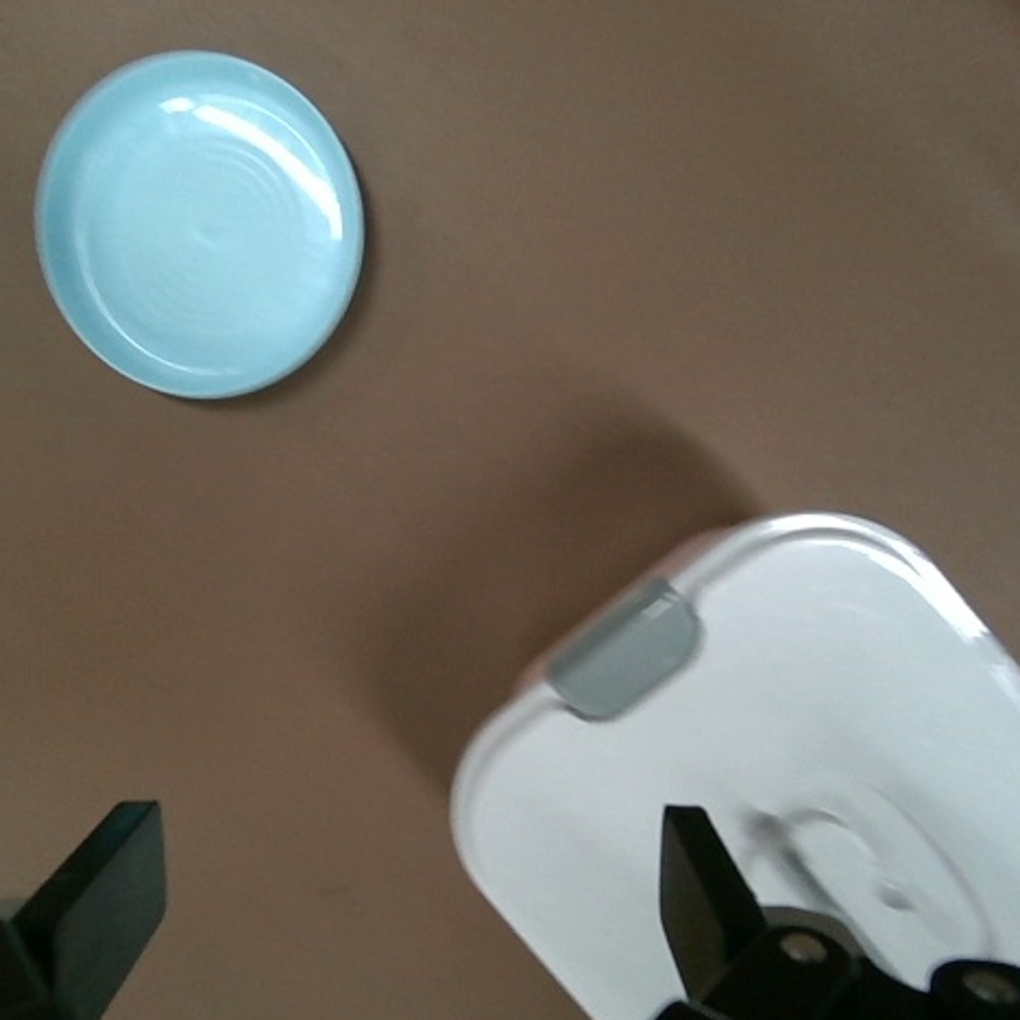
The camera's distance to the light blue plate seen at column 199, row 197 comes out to 477 mm.
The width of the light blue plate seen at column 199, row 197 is 187 mm.
